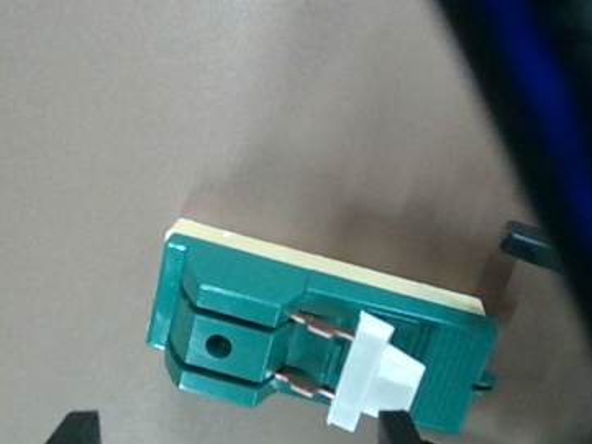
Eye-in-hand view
Between the white sliding block at 376,374 and the surface at 38,426, what's the distance in centimetres? Format: JSON
=> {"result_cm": 16}
The surface at 38,426 or the white sliding block at 376,374: which one is nearer the camera? Format: JSON
=> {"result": "white sliding block at 376,374"}
ok so the surface at 236,441 and the surface at 274,171, which one is further away from the camera in this shot
Format: JSON
=> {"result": "surface at 236,441"}
what is distance of the surface at 182,297 to the camera
(in centimetres) Format: JSON
=> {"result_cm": 21}
Tell me the distance from the viewpoint to the surface at 409,230. (in centimetres) Format: JSON
=> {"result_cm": 24}
camera to the surface at 268,154 distance pls
(in centimetres) Format: JSON
=> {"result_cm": 23}
Find the real distance, not the image one, between the surface at 182,297 and the surface at 409,230. (in centimetres) Format: JSON
=> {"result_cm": 9}
